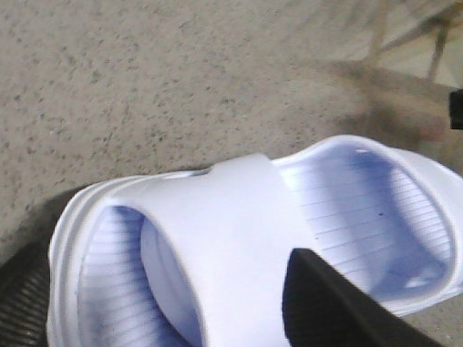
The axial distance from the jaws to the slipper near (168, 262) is 2.1 in.
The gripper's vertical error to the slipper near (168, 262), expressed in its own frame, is 1.3 in down.
